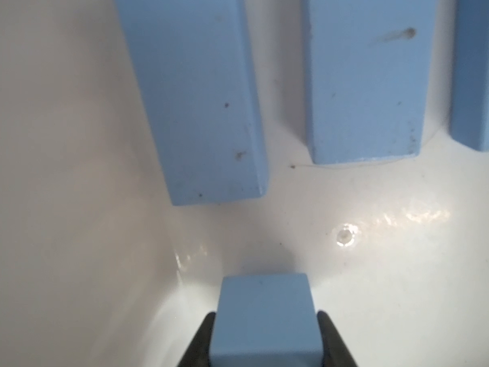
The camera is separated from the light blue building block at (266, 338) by 7.8 cm.
